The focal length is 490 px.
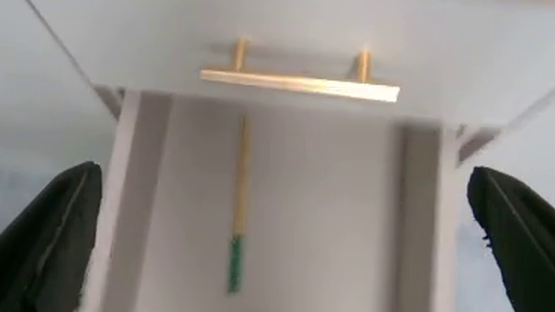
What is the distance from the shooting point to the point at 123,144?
500 millimetres

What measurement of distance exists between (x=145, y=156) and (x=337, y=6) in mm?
314

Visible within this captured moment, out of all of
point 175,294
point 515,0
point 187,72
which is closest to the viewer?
point 515,0

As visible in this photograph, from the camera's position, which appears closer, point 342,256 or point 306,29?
point 306,29

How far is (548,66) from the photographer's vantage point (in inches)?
14.94

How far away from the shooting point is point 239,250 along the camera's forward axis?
60.8cm

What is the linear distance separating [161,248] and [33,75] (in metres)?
0.263

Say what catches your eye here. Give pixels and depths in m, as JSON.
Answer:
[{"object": "chopstick", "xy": [239, 200], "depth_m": 0.622}, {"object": "drawer", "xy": [330, 296], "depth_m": 0.596}]

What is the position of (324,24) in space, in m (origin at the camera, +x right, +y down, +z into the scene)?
(0.032, -0.089, 0.343)

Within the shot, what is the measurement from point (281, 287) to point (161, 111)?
10.31 inches

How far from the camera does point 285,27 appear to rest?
1.148ft

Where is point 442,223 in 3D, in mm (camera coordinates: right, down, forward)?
(161, 67, 483)

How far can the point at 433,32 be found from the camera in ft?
1.129

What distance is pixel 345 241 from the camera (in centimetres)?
61.3

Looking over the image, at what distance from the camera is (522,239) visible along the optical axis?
102 millimetres

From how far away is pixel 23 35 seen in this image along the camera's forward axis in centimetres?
37.3

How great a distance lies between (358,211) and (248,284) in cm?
16.7

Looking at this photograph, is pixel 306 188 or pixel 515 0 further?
pixel 306 188
